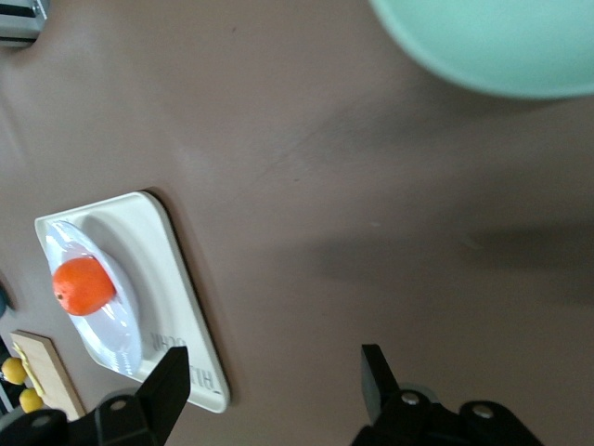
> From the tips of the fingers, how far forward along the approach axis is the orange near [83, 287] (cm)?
29.1
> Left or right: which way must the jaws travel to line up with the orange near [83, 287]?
left
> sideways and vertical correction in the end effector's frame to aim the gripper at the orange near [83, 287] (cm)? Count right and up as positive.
[-26.2, -5.5]
